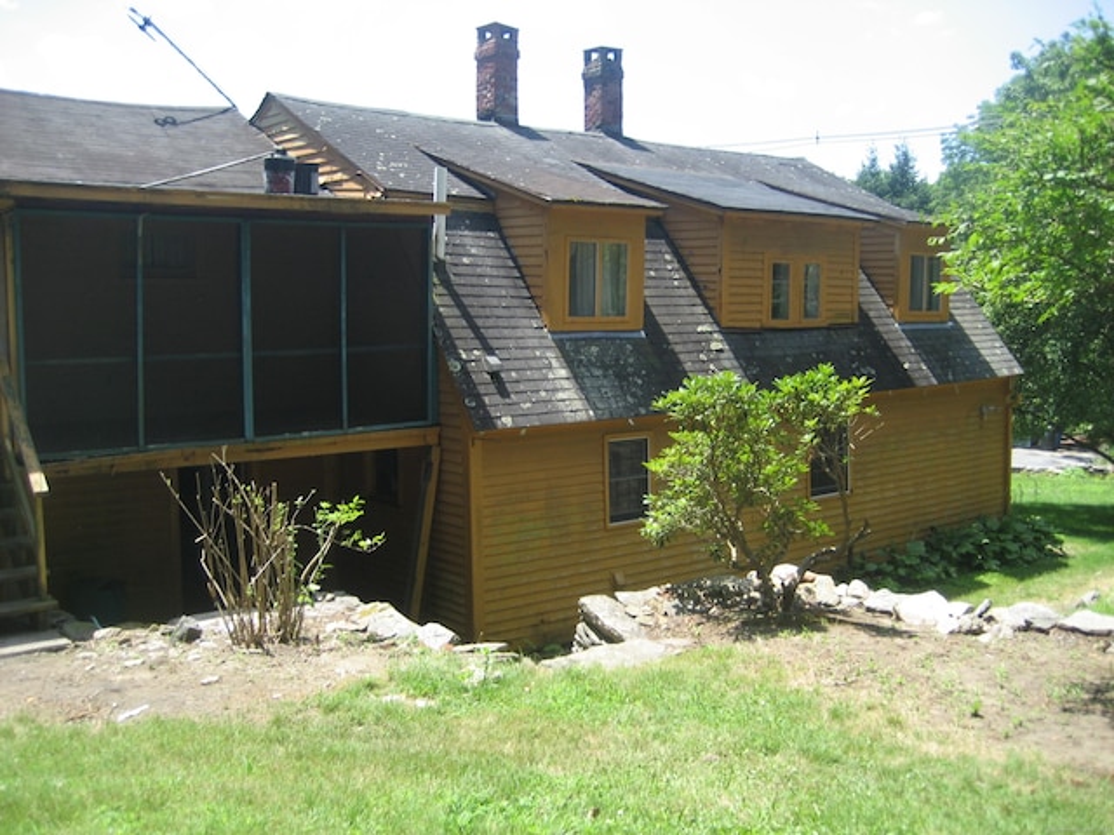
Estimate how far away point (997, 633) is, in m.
9.859
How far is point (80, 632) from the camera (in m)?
8.969
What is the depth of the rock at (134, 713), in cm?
709.6
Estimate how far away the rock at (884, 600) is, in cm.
1107.8
